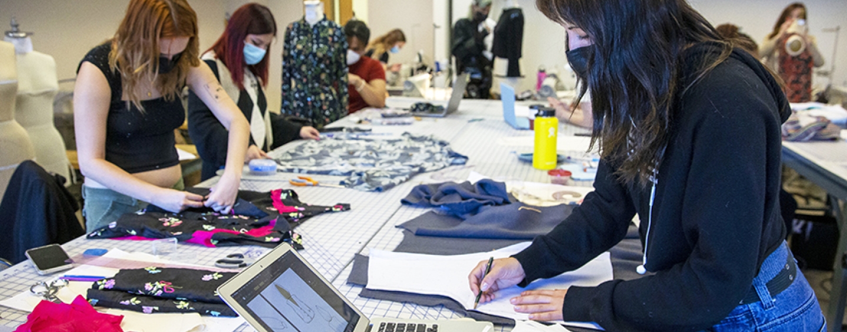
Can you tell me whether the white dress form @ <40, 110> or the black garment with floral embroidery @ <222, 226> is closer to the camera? the black garment with floral embroidery
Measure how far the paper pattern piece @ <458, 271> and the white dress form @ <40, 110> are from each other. 2.31 m
